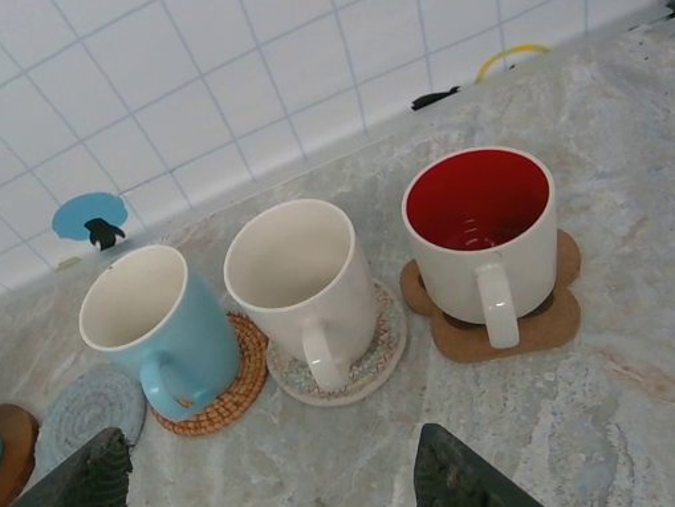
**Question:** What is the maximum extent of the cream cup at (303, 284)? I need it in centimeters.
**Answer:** 10.9cm

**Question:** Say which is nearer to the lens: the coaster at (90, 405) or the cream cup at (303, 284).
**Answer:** the cream cup

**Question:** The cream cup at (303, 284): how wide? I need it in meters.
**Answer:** 0.074m

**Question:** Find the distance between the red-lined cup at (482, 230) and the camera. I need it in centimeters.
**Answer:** 36.2cm

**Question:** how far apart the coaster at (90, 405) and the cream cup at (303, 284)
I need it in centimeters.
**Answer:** 21.3cm

